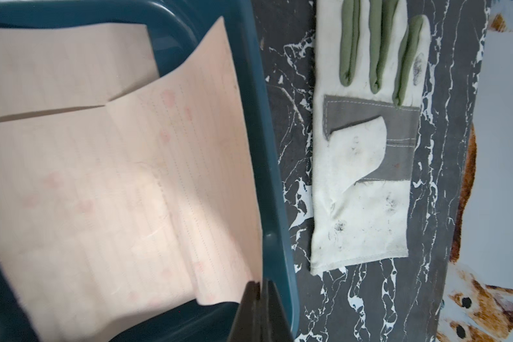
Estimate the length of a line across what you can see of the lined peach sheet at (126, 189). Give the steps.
True size: about 13.3 cm
Edge pixels: (92, 108), (176, 305)
Apparent size = sqrt((176 - 92)^2 + (305 - 108)^2) = 214 px
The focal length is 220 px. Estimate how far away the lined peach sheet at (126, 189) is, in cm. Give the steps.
Distance from the camera = focal length * true size / apparent size = 220 * 13.3 / 214 = 13.7 cm
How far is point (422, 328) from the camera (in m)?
0.32
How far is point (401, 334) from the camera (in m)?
0.30
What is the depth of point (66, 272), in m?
0.13
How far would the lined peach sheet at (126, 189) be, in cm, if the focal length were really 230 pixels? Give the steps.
Distance from the camera = focal length * true size / apparent size = 230 * 13.3 / 214 = 14.3 cm
